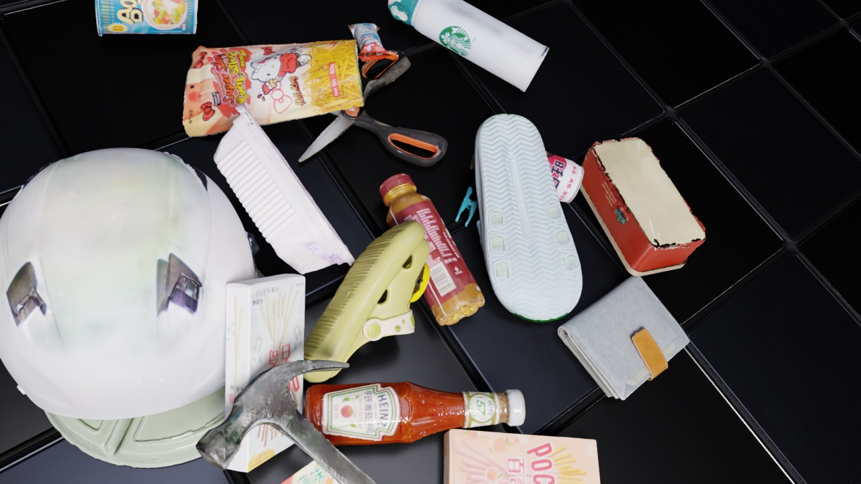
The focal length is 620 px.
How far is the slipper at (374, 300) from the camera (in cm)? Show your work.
Edge pixels: (421, 224), (337, 361)
Actual size parallel to the image plane ≈ 16.3 cm
Size in pixels = √((421 - 337)² + (361 - 224)²) = 161 px
Depth = focal length × actual size / size in pixels = 620 × 16.3 / 161 = 62.8 cm
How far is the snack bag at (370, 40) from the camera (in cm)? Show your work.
Edge pixels: (362, 23), (376, 59)
Actual size parallel to the image plane ≈ 5.2 cm
Size in pixels = √((376 - 362)² + (59 - 23)²) = 39 px
Depth = focal length × actual size / size in pixels = 620 × 5.2 / 39 = 82.7 cm
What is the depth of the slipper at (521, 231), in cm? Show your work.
Edge pixels: (487, 118), (550, 321)
Actual size parallel to the image plane ≈ 24.7 cm
Size in pixels = √((550 - 487)² + (321 - 118)²) = 213 px
Depth = focal length × actual size / size in pixels = 620 × 24.7 / 213 = 71.9 cm
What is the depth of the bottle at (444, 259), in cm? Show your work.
Edge pixels: (389, 178), (465, 317)
Actual size parallel to the image plane ≈ 17.7 cm
Size in pixels = √((465 - 389)² + (317 - 178)²) = 158 px
Depth = focal length × actual size / size in pixels = 620 × 17.7 / 158 = 69.5 cm
